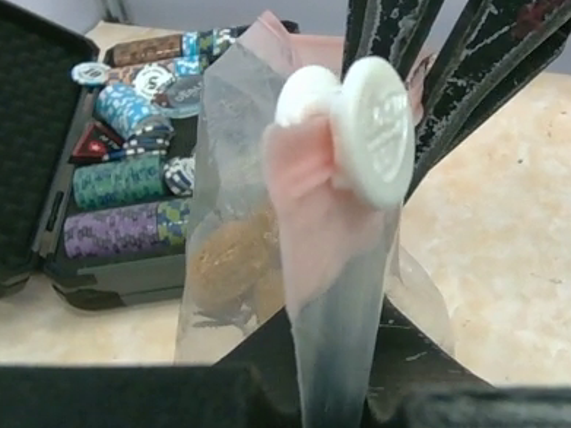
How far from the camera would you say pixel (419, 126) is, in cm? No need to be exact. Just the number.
10

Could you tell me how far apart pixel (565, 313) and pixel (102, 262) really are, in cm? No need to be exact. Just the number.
33

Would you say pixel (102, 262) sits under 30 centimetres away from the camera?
No.

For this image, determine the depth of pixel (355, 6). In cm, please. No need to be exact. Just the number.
10

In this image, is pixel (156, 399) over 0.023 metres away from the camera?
Yes.

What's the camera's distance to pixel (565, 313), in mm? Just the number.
436

